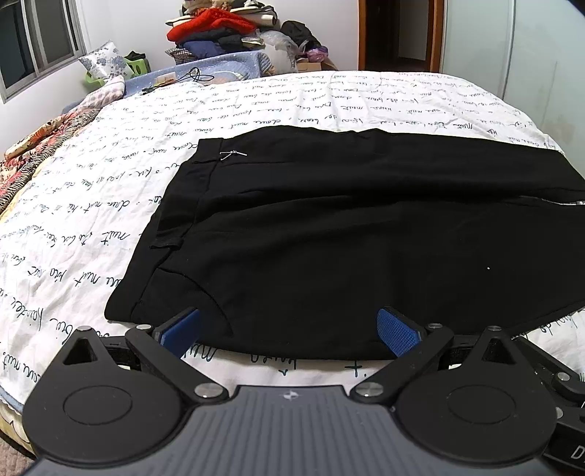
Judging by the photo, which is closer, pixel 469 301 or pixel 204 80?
pixel 469 301

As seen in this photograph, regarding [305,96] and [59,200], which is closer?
[59,200]

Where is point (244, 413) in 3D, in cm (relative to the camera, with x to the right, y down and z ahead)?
(-1.0, 3.7, 5.2)

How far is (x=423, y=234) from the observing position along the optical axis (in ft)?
0.77

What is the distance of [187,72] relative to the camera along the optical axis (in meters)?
1.11

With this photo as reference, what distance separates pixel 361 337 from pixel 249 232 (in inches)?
5.03

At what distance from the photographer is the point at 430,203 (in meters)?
0.27

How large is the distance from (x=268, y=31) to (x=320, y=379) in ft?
8.54

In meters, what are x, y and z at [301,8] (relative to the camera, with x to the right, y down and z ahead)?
(0.098, -2.268, 1.913)

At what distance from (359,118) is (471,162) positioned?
0.749 ft

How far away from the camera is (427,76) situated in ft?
2.16

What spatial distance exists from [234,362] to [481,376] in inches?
6.12

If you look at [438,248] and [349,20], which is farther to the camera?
[349,20]

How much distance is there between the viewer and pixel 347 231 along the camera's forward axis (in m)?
0.24

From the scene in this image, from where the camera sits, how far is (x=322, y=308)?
0.622 ft

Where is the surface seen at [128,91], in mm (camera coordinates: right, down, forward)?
(-922, -869, 1185)

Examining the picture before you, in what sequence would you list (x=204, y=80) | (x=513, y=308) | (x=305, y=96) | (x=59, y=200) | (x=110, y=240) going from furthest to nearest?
(x=204, y=80)
(x=305, y=96)
(x=59, y=200)
(x=110, y=240)
(x=513, y=308)

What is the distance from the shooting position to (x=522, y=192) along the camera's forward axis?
267 millimetres

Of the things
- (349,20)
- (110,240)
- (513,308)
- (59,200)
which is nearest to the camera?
(513,308)

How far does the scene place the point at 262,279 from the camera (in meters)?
0.21

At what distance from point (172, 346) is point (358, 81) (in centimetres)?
75.7

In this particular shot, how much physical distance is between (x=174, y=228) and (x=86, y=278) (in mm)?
131

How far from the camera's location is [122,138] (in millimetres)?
515
